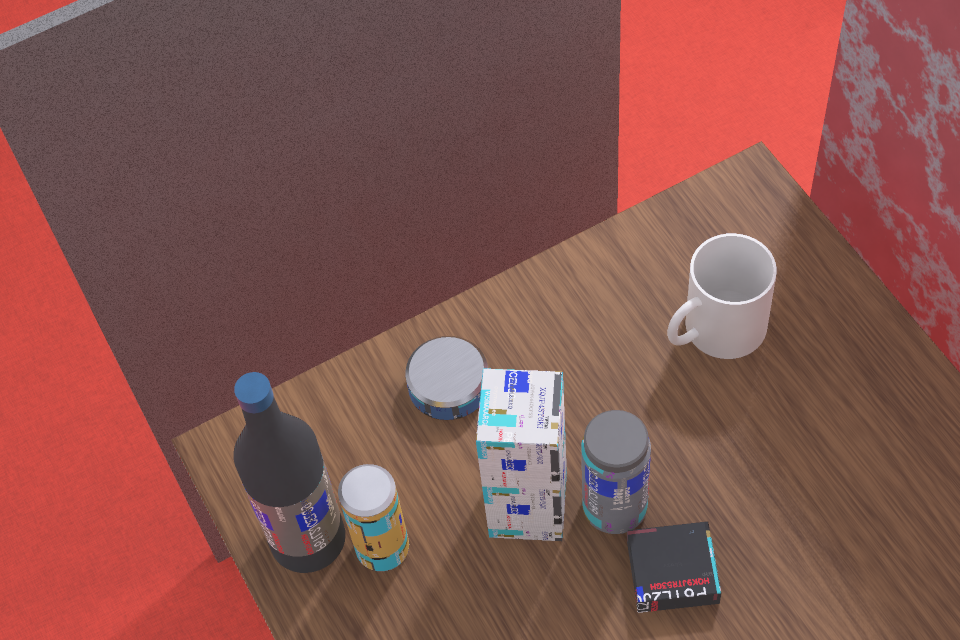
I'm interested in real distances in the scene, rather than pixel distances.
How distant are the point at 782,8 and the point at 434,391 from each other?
1786 mm

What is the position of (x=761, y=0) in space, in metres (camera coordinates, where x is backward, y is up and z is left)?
(-3.177, 0.628, -0.553)

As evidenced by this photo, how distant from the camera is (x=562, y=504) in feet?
5.08

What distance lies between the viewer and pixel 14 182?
10.020 ft

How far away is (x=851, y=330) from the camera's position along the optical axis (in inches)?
66.45

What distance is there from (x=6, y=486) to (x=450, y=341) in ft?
4.32

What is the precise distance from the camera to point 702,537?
5.070 feet

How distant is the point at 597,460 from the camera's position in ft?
4.80

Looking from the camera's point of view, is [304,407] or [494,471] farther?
[304,407]

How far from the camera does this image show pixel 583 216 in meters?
2.38

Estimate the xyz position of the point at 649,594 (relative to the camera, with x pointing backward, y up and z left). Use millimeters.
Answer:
(-1518, -258, -159)

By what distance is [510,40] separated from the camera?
198.3cm

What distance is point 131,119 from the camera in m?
1.75

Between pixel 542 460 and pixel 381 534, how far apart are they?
17.8 cm

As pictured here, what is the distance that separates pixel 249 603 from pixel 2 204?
964 mm

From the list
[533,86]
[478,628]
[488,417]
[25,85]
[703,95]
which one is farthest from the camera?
[703,95]

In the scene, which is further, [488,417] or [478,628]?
[478,628]
